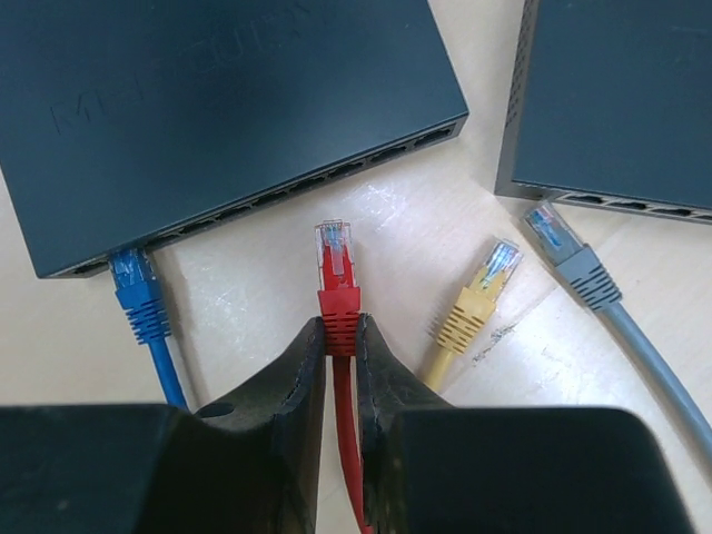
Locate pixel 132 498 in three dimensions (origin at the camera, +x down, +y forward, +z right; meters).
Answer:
(0.016, 0.030, -0.016)

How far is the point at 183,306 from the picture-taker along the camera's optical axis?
17.5 centimetres

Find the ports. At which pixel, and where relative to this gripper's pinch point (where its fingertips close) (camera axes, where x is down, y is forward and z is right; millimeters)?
(323, 178), offset (-53, 13, -8)

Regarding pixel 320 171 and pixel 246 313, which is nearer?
pixel 320 171

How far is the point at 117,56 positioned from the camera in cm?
15.3

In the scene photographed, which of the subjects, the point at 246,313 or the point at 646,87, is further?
the point at 246,313

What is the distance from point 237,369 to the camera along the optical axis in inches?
6.80

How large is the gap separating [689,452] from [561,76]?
0.462ft

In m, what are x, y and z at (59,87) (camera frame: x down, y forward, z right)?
(-0.065, 0.154, -0.106)

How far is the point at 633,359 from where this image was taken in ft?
0.525

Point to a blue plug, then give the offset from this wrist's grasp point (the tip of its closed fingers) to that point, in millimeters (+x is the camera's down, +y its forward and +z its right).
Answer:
(136,292), offset (-11, 11, -76)

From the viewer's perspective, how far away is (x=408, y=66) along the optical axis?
0.144 meters

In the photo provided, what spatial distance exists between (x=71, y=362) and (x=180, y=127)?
0.352 feet

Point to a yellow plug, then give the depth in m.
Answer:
[481,292], 0.159 m

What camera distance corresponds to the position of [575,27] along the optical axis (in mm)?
140

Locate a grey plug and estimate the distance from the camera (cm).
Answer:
(565, 254), 15.4 cm

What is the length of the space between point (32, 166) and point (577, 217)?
19.9cm

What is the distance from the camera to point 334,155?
0.147 m

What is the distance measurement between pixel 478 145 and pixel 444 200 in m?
0.025

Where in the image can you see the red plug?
[336,273]

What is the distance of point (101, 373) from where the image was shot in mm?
177
